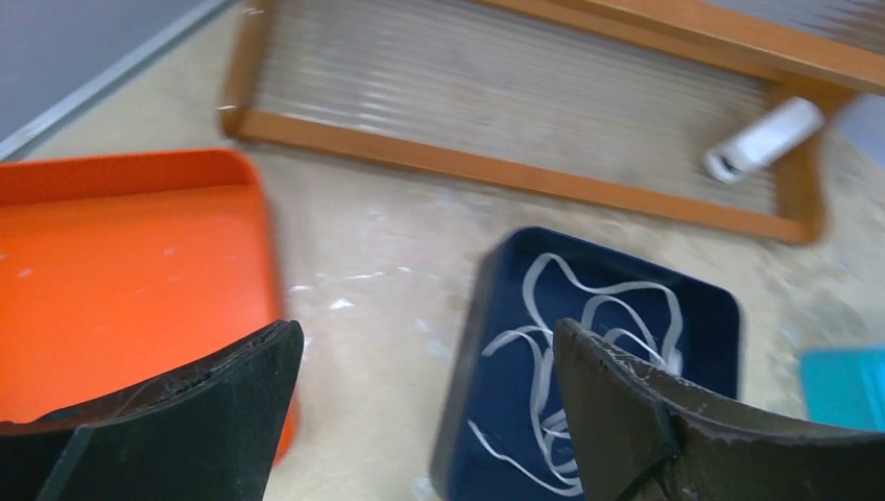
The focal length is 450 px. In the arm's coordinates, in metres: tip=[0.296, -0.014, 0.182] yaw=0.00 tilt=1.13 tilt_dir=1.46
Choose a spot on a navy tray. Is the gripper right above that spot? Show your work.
Navy tray: pixel (471, 477)
Where the gripper would land: (377, 360)
Offset right in the image ≈ 0.065 m
Offset up in the image ≈ -0.075 m
Image right, in the arm's axes = (cos(yaw), sin(yaw)) = (cos(0.00), sin(0.00)) = (1.000, 0.000)
Image up, in the arm's axes = (-sin(yaw), cos(yaw)) = (0.000, 1.000)
Move = offset right × image right + offset up × image up = 0.065 × (1.000, 0.000) + (-0.075) × (0.000, 1.000) = (0.065, -0.075) m
Goal = tip + move = (0.296, -0.014) + (0.065, -0.075) = (0.361, -0.089) m
Distance to move = √(0.065² + (-0.075)²) = 0.099 m
Lined up (within 0.02 m)? 0.099 ≥ 0.02, so no
